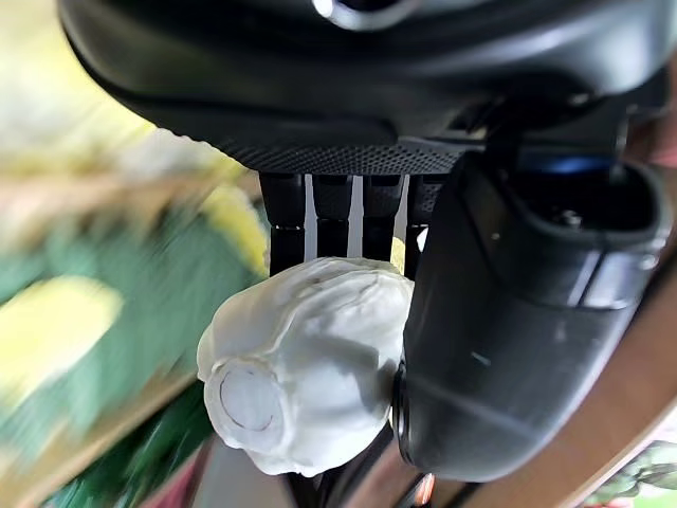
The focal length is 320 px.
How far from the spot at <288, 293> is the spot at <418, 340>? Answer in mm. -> approximately 43 mm
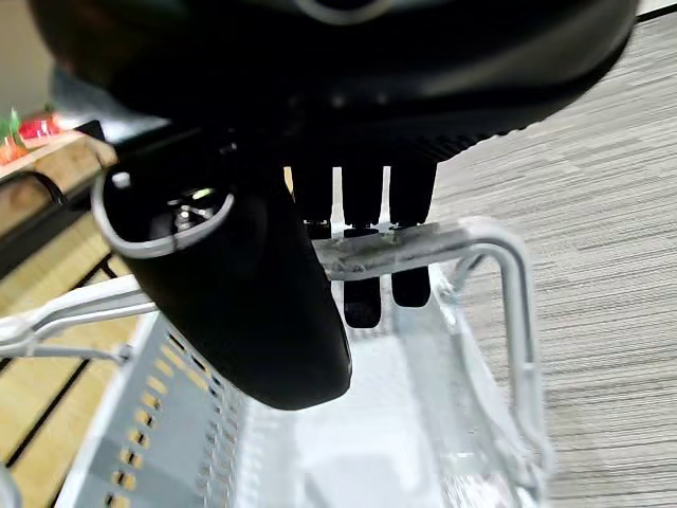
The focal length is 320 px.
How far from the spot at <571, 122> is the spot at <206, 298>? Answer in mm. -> approximately 1757 mm
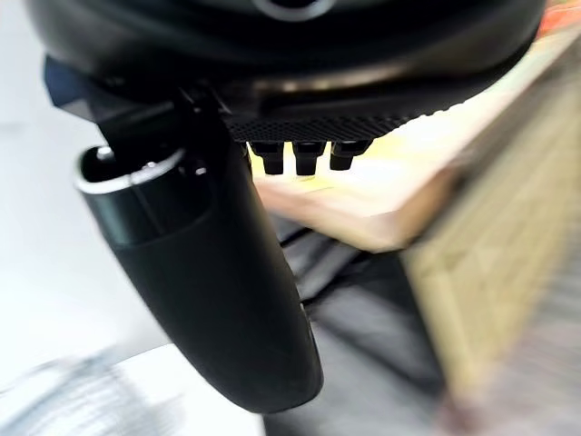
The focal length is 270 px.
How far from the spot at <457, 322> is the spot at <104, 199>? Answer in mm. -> approximately 574 mm
